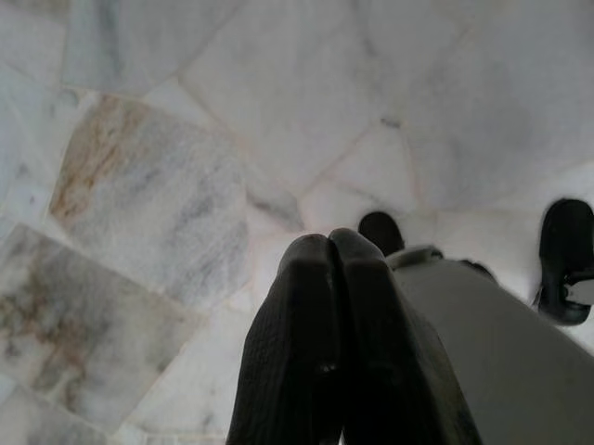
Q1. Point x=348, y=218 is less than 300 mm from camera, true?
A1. no

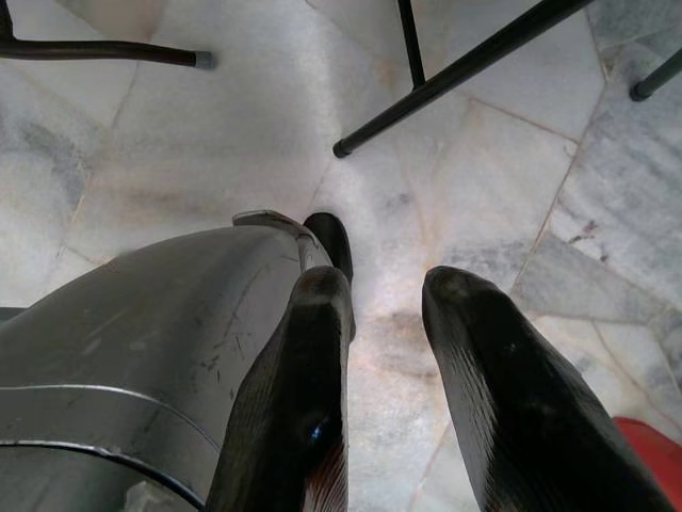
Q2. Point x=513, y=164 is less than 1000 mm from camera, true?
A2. yes

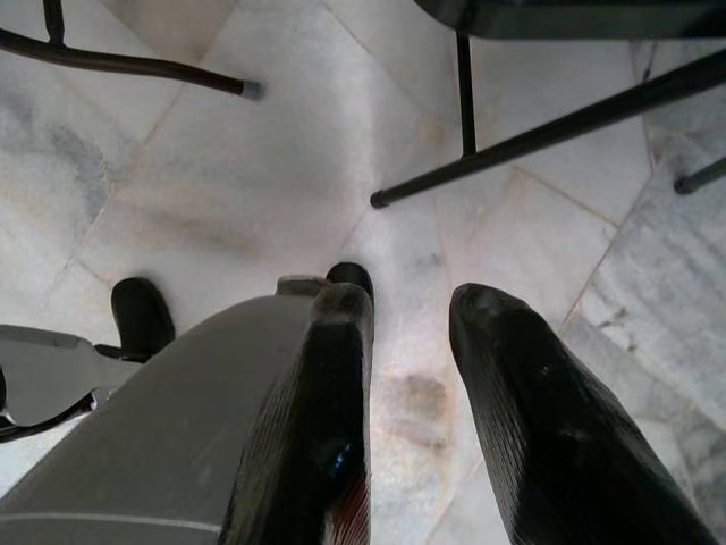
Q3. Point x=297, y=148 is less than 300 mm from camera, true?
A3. no

